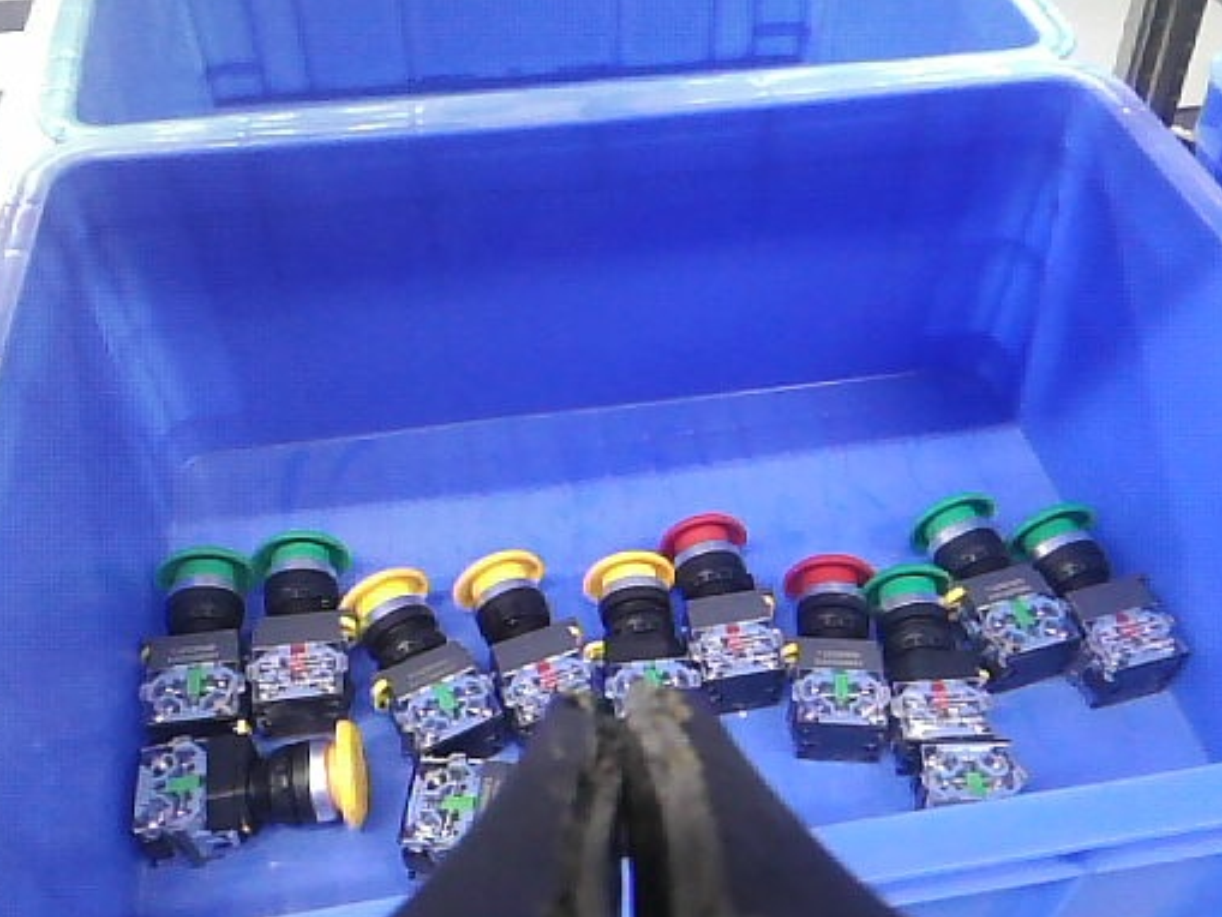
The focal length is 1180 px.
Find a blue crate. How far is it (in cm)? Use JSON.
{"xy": [145, 49], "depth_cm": 59.6}
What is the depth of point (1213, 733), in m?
0.449
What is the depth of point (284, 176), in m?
0.448
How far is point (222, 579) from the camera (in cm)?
46.4
